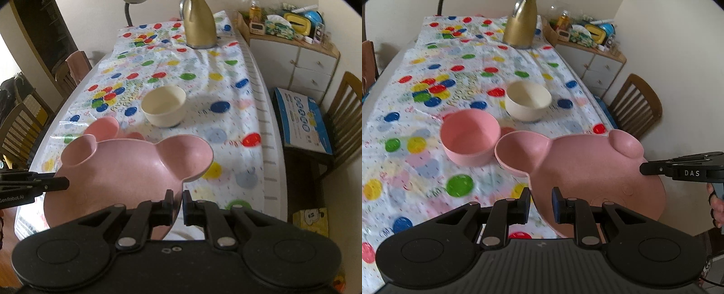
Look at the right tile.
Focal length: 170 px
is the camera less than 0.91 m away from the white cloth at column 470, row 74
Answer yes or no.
yes

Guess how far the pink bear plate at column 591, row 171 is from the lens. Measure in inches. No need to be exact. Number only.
8

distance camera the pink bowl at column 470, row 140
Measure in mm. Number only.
328

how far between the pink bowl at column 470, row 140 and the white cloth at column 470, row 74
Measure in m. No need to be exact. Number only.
0.26

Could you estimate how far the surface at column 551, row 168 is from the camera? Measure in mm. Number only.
190

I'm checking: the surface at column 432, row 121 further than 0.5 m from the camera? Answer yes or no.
no

